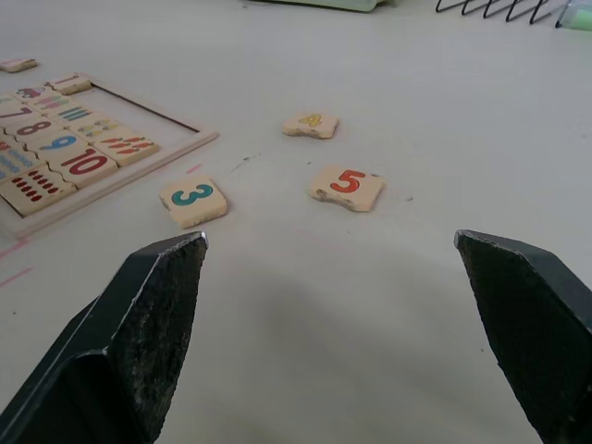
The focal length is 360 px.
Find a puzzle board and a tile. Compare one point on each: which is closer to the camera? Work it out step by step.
Puzzle board: at (178, 134), depth: about 24.4 cm
Tile: at (194, 201), depth: about 18.5 cm
Depths: 18.5 < 24.4
Answer: tile
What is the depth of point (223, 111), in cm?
26.9
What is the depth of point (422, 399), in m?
0.107
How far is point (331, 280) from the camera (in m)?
0.147
